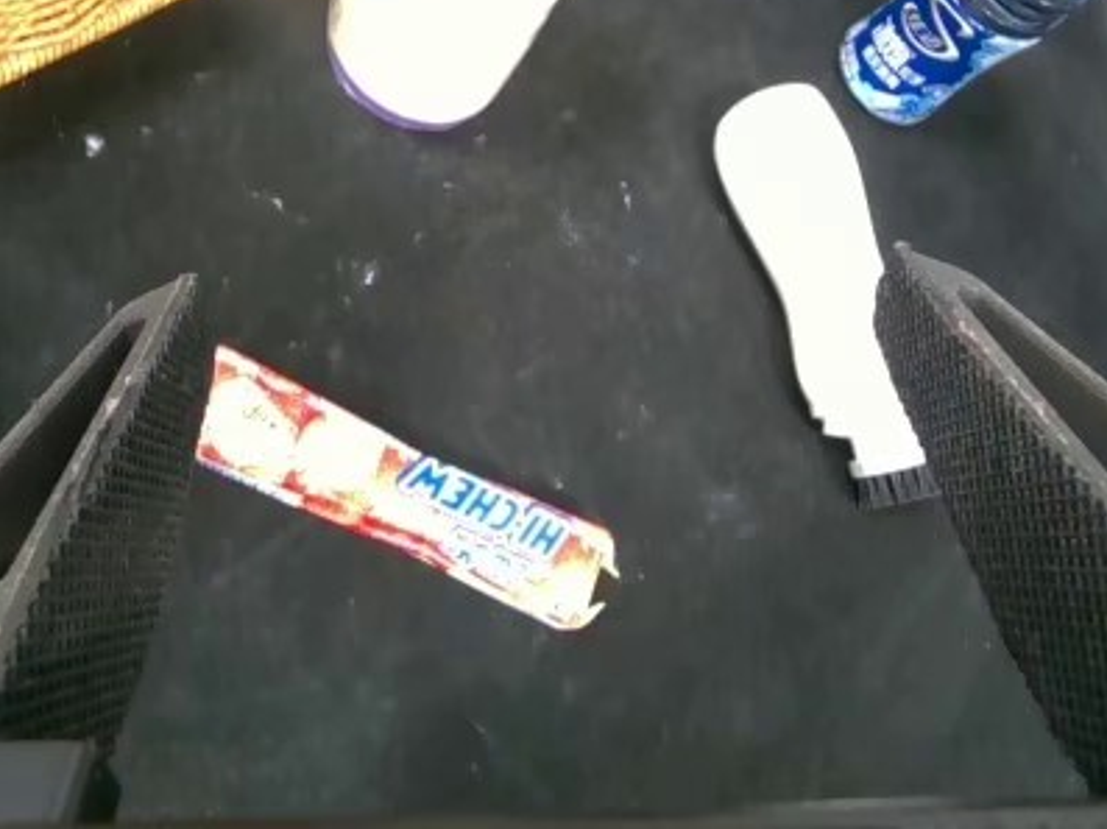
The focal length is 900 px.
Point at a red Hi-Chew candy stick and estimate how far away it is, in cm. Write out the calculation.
Location: (285, 442)
Endpoints: (380, 540), (420, 457)
Size in the image = sqrt((420 - 380)^2 + (540 - 457)^2) = 92 px
True size: about 2.6 cm
Distance from the camera = focal length * true size / size in the image = 900 * 2.6 / 92 = 25.4 cm
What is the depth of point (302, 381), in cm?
26.5
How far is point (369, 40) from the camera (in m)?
0.274
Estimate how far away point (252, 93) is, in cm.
28.9
